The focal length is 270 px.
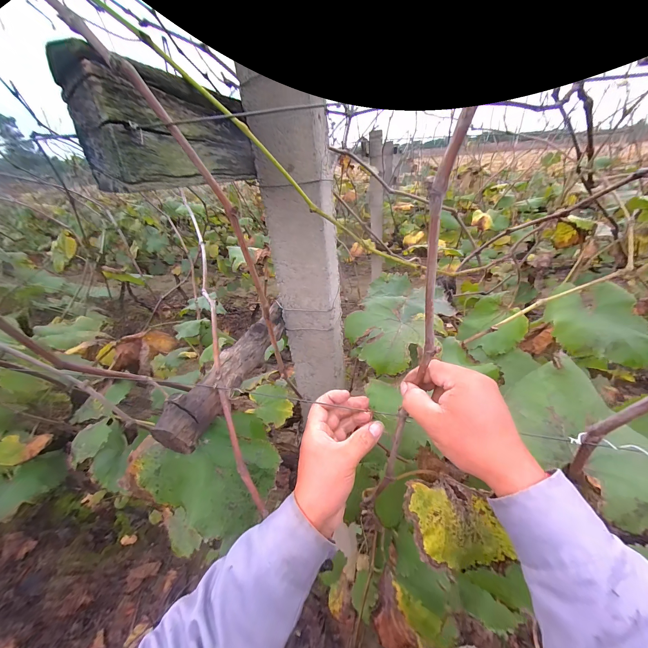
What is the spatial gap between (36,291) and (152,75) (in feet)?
4.808

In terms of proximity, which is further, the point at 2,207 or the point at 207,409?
the point at 2,207

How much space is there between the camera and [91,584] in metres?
1.192

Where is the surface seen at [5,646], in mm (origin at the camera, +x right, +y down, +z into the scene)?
(-1155, 1168, 993)

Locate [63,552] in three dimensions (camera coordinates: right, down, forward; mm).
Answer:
(-1210, 1062, 1274)

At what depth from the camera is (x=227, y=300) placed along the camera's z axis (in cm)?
272.3

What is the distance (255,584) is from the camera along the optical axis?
0.254 meters

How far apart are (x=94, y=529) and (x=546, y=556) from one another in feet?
6.337

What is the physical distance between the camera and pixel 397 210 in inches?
71.61

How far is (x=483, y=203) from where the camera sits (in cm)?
181.7

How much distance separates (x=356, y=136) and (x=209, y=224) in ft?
4.126

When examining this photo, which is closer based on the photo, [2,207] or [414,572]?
[414,572]

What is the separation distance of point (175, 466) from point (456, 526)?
35.6 centimetres

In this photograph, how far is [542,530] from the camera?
0.207 meters

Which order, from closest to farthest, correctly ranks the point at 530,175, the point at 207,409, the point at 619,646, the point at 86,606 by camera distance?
1. the point at 619,646
2. the point at 207,409
3. the point at 86,606
4. the point at 530,175

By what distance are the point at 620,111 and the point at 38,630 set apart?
251.2 cm

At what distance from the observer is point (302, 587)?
0.265m

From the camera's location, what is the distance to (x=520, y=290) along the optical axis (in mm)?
1865

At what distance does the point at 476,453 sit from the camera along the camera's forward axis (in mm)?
239

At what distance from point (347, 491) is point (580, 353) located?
1.905ft

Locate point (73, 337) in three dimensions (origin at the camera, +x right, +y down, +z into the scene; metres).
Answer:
(-0.733, 0.040, 0.803)

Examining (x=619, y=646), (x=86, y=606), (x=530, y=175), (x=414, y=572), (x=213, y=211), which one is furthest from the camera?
(x=213, y=211)
